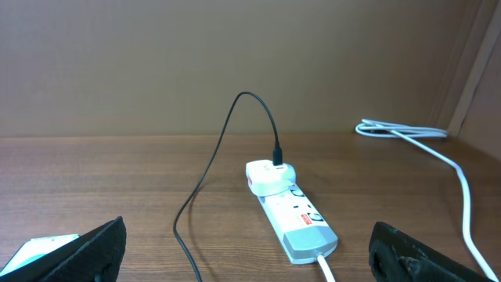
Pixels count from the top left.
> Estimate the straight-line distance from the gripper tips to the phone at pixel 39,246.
349 mm
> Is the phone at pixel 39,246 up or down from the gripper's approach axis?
down
